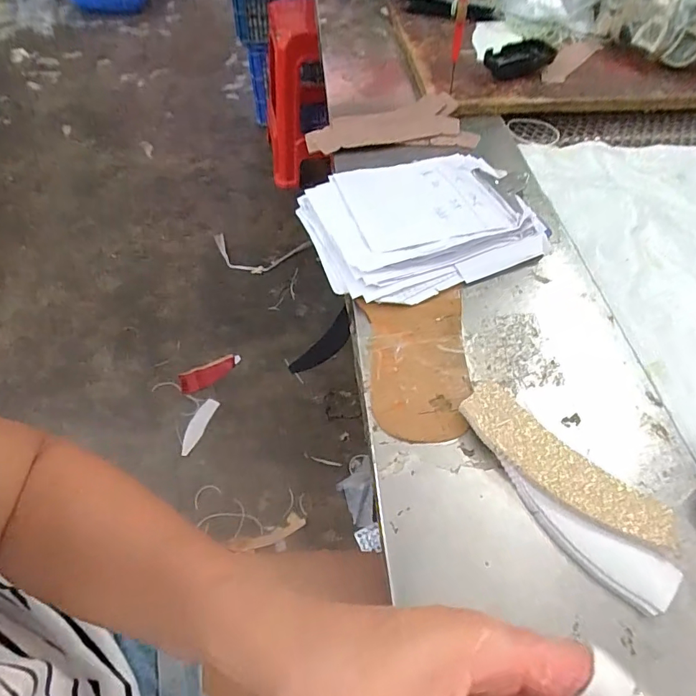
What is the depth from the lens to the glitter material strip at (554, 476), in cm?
32.8
